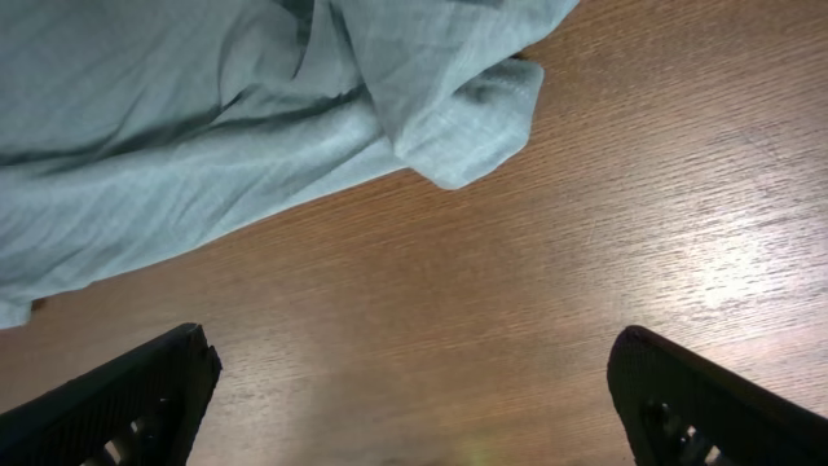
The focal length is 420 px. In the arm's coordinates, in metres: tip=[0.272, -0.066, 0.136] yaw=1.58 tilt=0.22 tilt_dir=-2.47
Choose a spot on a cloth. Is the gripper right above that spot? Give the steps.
Cloth: at (199, 111)
Spot straight below the gripper: (447, 226)
Offset right in the picture ≈ -0.137 m
Offset up in the picture ≈ 0.062 m
Picture right, in the arm's axes = (cos(yaw), sin(yaw)) = (cos(1.58), sin(1.58)) = (-0.009, 1.000)
Picture up, in the arm's axes = (-sin(yaw), cos(yaw)) = (-1.000, -0.009)
Move = offset right × picture right + offset up × picture up = -0.137 × (-0.009, 1.000) + 0.062 × (-1.000, -0.009) = (-0.061, -0.138) m
Goal = tip + move = (0.272, -0.066) + (-0.061, -0.138) = (0.211, -0.204) m
Distance to move = √((-0.061)² + (-0.138)²) = 0.151 m
Lined up (within 0.02 m)? 0.151 ≥ 0.02, so no
